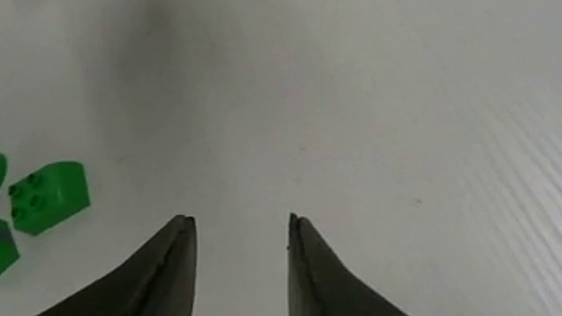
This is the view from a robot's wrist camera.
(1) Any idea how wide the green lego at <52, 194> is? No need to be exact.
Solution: approximately 3 cm
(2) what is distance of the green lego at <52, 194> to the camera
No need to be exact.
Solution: approximately 39 cm
